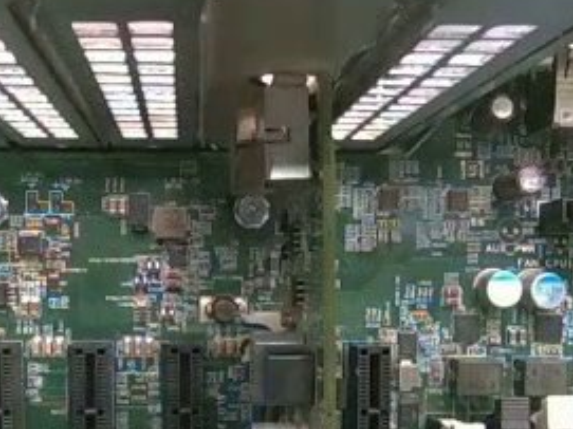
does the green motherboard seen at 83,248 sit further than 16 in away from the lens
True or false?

false

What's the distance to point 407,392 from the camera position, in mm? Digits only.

190

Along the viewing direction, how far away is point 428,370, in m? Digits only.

0.191

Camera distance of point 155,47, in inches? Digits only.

4.1

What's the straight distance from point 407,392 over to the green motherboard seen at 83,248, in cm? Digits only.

8.0

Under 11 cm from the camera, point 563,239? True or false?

false

